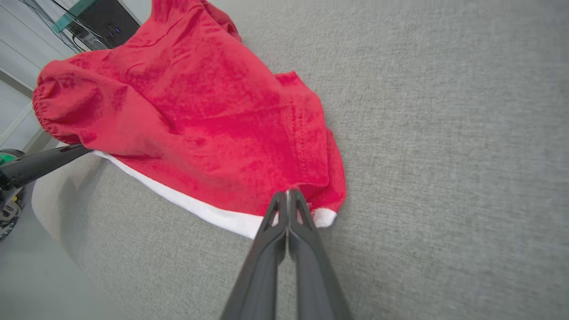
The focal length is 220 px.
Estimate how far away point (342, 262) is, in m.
0.100
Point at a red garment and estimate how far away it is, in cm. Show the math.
Position in the image: (200, 125)
Opposite edges: (160, 195), (243, 44)
Size in pixels = sqrt((243 - 160)^2 + (195 - 44)^2) = 172 px
Physical size ≈ 13.0 cm
Distance from the camera = focal length * physical size / size in pixels = 220 * 13.0 / 172 = 16.6 cm
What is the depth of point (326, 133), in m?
0.119
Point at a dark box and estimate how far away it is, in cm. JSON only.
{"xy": [104, 22], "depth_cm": 128.3}
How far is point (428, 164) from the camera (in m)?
0.100
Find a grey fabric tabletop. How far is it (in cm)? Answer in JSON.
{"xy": [445, 134], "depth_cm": 10.2}
